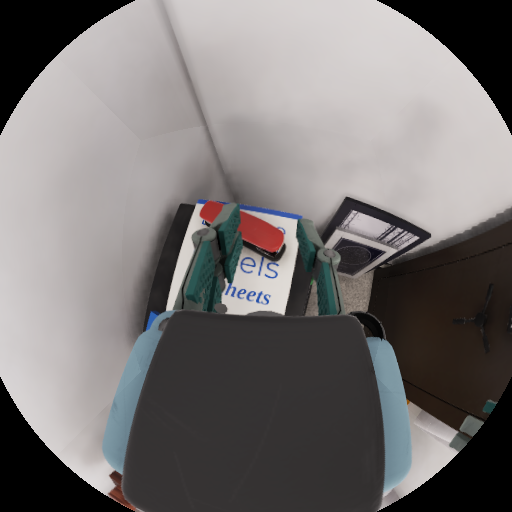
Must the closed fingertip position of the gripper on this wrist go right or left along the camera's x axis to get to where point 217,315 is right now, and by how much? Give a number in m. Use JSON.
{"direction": "left", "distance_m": 0.016}

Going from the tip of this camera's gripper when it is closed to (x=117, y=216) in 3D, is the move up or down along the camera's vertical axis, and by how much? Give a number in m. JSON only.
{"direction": "up", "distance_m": 0.055}

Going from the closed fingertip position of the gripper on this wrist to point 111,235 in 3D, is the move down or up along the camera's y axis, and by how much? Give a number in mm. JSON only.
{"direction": "up", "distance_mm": 21}

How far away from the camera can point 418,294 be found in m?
0.58

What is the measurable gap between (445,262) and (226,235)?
0.94 meters

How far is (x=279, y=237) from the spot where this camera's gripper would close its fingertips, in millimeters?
91

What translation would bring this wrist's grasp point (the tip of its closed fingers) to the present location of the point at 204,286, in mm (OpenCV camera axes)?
(-32, 28, -60)

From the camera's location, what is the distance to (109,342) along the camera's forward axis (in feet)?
0.75

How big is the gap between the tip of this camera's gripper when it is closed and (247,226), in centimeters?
9.9

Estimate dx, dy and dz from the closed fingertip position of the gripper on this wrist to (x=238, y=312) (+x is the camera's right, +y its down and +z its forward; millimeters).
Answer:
(-37, 103, 126)

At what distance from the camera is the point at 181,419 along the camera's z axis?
0.01 meters

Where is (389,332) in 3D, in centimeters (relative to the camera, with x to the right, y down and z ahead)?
(79.8, 45.7, 72.6)

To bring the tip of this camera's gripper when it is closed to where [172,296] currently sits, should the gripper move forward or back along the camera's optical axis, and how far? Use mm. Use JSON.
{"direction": "forward", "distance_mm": 138}

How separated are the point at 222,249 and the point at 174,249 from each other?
27.9 centimetres

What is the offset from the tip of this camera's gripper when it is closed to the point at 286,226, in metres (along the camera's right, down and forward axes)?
(0.042, -0.036, 0.151)

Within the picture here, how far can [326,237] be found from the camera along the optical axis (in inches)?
32.87

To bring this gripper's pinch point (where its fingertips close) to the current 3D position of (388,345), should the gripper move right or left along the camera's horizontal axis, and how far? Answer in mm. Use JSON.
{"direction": "right", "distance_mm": 29}

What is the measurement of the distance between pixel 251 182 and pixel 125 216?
51.8 cm

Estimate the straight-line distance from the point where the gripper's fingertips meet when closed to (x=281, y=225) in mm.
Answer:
160

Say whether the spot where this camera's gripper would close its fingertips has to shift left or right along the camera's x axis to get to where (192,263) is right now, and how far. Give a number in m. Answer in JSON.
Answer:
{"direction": "left", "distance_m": 0.038}
